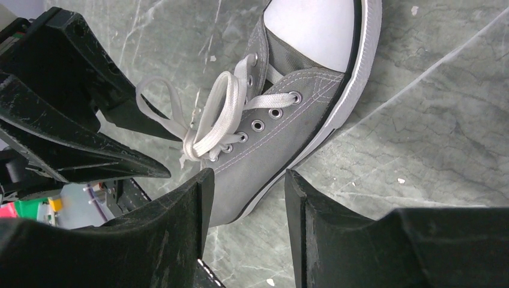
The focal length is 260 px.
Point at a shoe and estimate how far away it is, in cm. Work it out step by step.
Pixel: (278, 105)
Edge pixels: (183, 154), (379, 34)
Apparent size = sqrt((379 - 183)^2 + (154 - 34)^2) = 230 px
True size ≈ 15.6 cm
Distance = focal length * true size / apparent size = 260 * 15.6 / 230 = 17.6 cm
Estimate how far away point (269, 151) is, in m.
0.192
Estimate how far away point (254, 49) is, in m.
0.180
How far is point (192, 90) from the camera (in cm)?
29.3
